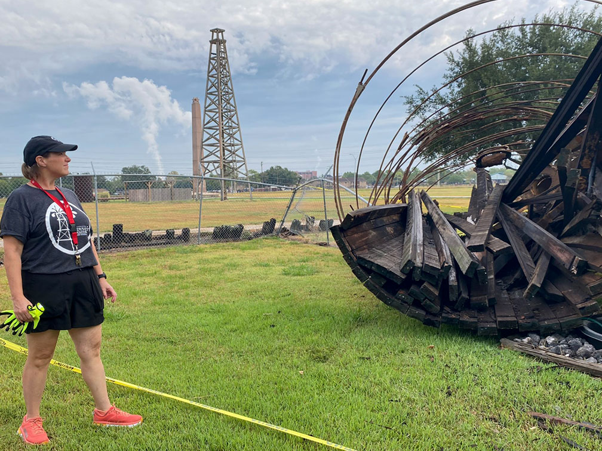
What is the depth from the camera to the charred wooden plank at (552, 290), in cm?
394.5
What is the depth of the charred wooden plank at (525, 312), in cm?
395.9
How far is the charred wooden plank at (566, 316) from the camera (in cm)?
374.0
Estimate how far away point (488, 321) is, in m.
3.977
